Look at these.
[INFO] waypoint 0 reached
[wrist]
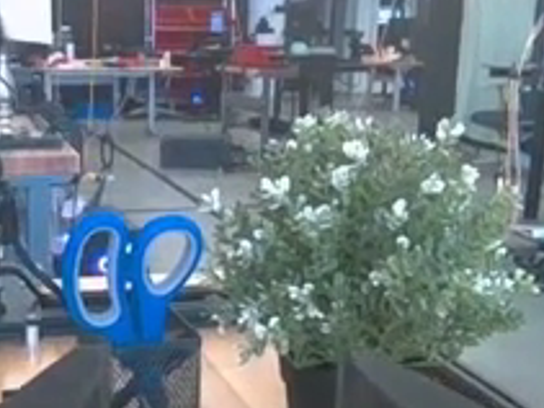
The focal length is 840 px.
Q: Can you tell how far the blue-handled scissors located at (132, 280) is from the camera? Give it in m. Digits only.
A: 0.44
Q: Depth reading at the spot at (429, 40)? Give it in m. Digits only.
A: 4.52
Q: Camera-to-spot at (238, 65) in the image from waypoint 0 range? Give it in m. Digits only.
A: 4.54
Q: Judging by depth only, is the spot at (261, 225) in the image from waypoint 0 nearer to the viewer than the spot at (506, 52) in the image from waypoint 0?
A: yes
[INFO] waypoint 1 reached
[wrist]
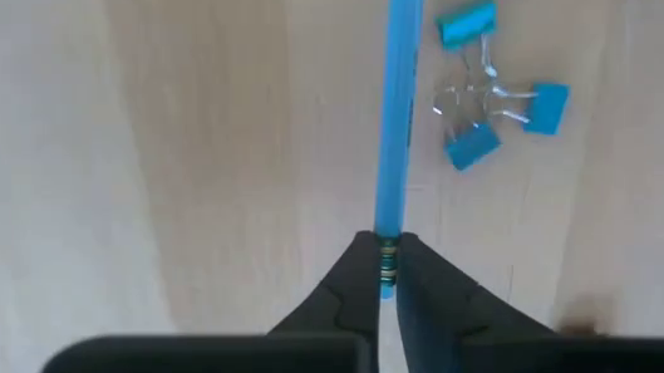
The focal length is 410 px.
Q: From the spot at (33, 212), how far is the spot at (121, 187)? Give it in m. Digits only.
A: 0.03
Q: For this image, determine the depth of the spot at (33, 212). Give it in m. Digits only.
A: 0.14
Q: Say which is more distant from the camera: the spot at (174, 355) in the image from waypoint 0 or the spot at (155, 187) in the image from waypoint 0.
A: spot at (155, 187) in the image from waypoint 0
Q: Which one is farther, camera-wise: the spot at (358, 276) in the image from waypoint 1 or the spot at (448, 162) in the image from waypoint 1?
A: spot at (448, 162) in the image from waypoint 1
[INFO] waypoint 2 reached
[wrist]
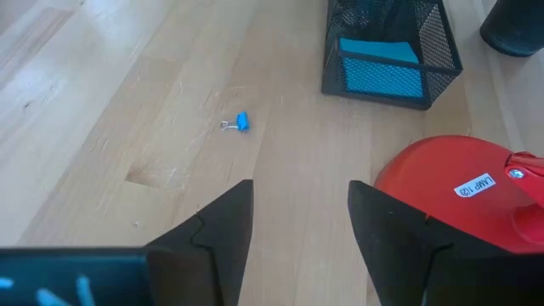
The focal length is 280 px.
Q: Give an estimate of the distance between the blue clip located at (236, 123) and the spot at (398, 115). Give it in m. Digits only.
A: 0.15
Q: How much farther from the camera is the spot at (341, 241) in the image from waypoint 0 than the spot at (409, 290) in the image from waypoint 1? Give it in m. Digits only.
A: 0.39
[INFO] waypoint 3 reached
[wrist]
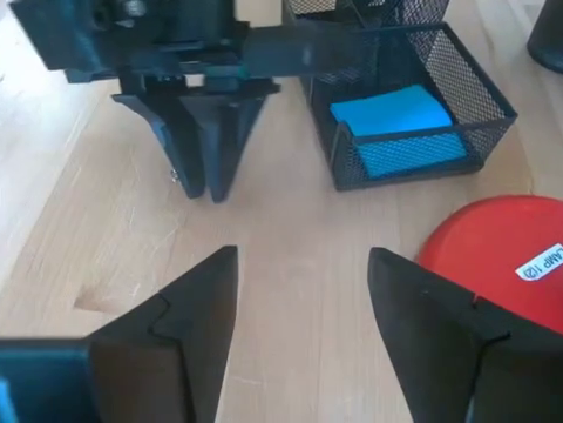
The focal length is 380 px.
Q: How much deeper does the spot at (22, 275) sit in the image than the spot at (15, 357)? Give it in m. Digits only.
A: 0.19
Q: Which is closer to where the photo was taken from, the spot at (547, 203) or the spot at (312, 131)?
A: spot at (547, 203)
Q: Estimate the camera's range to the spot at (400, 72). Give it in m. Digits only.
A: 0.32
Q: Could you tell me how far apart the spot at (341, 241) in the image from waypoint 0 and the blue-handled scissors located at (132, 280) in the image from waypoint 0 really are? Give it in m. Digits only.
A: 0.12
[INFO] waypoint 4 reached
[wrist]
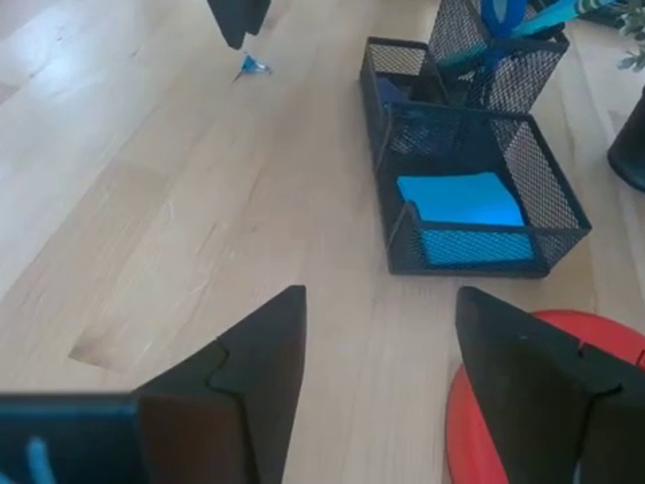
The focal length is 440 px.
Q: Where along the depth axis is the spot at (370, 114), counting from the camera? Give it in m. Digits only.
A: 0.34
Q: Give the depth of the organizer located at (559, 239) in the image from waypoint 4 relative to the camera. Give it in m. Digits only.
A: 0.26
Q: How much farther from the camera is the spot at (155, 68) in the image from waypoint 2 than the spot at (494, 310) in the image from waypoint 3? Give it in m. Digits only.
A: 0.20
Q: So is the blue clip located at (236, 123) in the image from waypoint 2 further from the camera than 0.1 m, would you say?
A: yes
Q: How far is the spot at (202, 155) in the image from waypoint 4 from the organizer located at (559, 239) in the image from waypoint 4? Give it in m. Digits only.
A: 0.24
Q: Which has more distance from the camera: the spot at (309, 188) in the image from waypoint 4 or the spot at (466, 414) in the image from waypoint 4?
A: spot at (309, 188) in the image from waypoint 4
